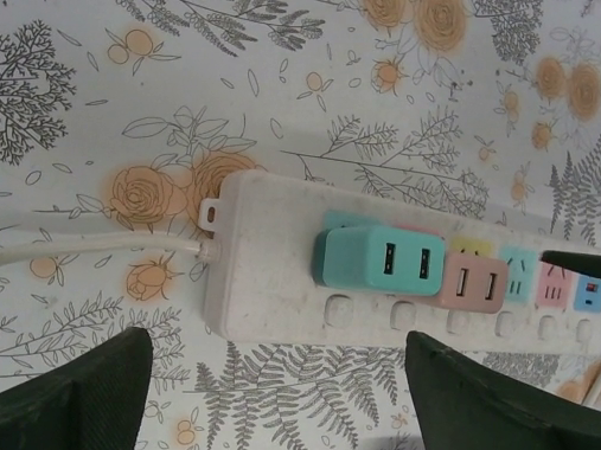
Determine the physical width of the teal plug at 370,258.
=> Approx. 2.6 centimetres.
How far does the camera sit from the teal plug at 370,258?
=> Approx. 18.1 centimetres.
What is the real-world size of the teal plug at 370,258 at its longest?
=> Approx. 5.9 centimetres.
